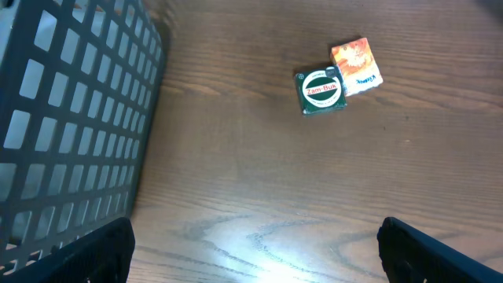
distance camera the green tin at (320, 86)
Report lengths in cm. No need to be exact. 37 cm
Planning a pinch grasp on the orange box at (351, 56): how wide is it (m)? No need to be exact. 0.05 m
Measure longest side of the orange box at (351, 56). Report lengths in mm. 74 mm
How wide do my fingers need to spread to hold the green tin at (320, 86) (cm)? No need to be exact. 7 cm
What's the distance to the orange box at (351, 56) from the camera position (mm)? 374 mm
